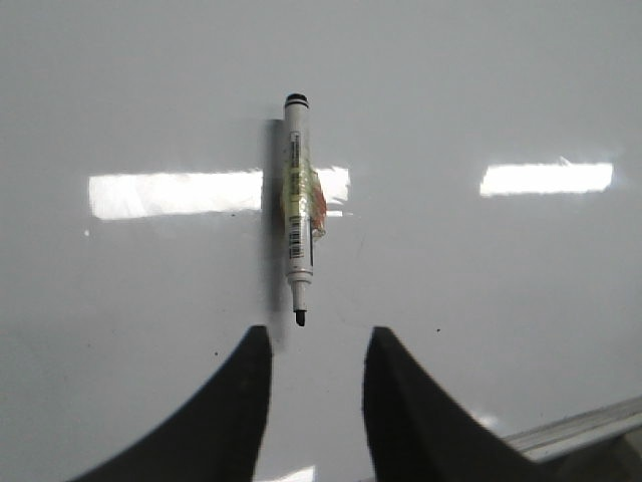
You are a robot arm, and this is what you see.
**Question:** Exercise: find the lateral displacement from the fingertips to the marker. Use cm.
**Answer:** 0.9 left

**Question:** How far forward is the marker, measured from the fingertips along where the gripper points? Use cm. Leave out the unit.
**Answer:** 15.9

